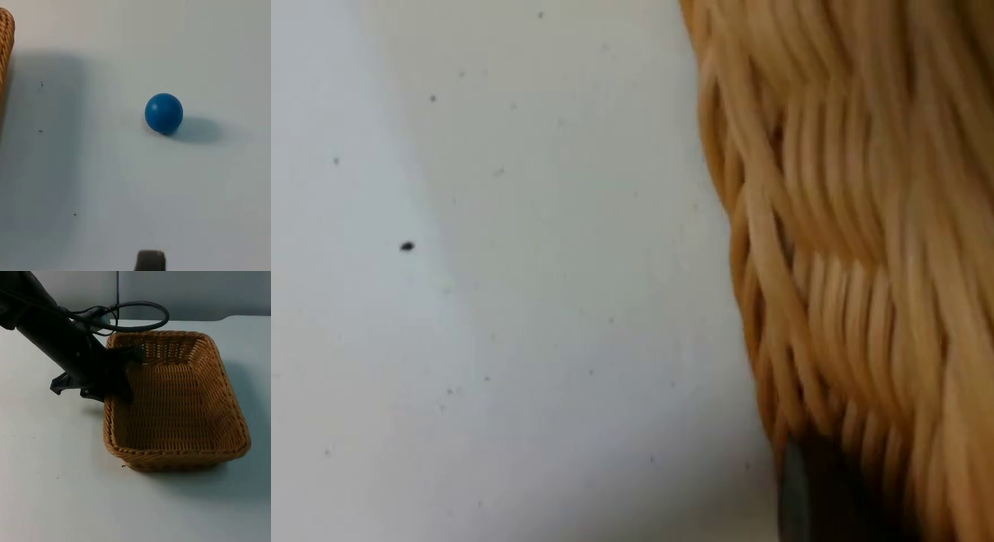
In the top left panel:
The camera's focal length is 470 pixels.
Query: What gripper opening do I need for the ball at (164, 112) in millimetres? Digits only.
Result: 43
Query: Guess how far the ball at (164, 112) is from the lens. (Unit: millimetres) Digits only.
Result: 502
